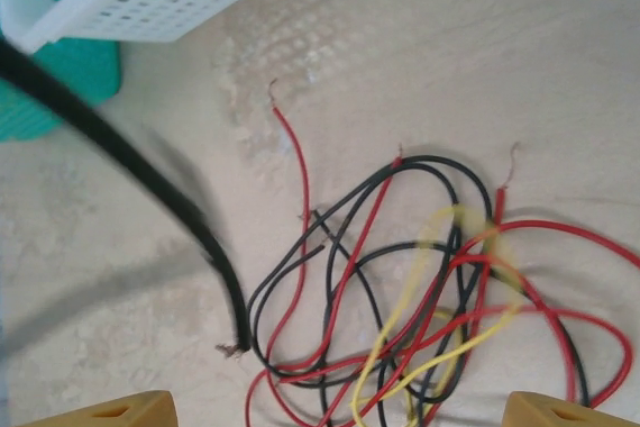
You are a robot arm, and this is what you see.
**Relative to the teal basket near 85,64, is the gripper positioned on the left or the right in this image?**
Right

**To avoid a collision with the white basket near 140,7, should the gripper sidestep left or right?**
Right

**If the gripper were moved 10 cm forward, would its fingertips stop short of the white basket near 140,7? Answer yes or no.**
Yes

**Is the gripper's fingertip position past the teal basket near 85,64 after moving 10 cm forward? Answer yes or no.**
No

